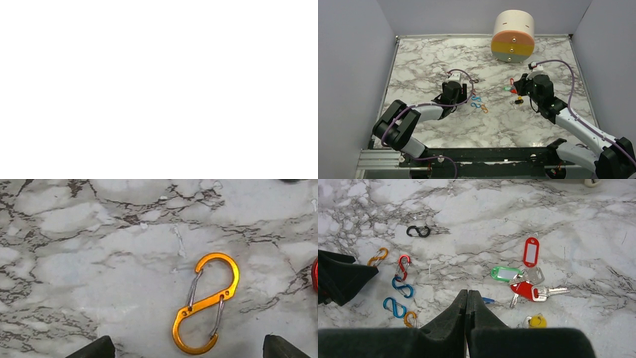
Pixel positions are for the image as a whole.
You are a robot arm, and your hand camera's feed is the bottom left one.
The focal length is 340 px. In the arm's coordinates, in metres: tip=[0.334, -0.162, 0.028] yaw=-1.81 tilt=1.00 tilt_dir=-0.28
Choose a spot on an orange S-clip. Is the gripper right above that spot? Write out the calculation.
Orange S-clip: pixel (205, 303)
Going straight down, the gripper lands at: (188, 343)
Offset right in the picture ≈ 0.009 m
Offset up in the picture ≈ 0.020 m
Picture right, in the arm's axes = (cos(yaw), sin(yaw)) = (cos(-1.81), sin(-1.81)) = (-0.237, -0.972)
Picture up, in the arm's axes = (-sin(yaw), cos(yaw)) = (0.972, -0.237)
Move = offset right · picture right + offset up · picture up = 0.009 · (-0.237, -0.972) + 0.020 · (0.972, -0.237) = (0.017, -0.013) m
New position = tip + move = (0.334, -0.162) + (0.017, -0.013) = (0.351, -0.175) m
Distance to move = √(0.017² + (-0.013)²) = 0.021 m
Lined up (within 0.02 m)? 0.021 ≥ 0.02, so no
